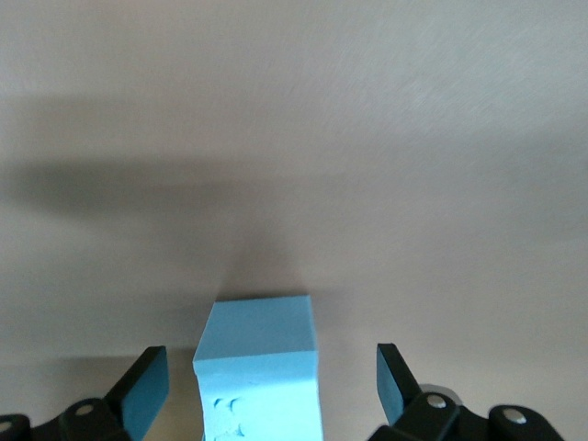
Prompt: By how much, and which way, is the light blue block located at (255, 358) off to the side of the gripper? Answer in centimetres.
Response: 0.7 centimetres left.

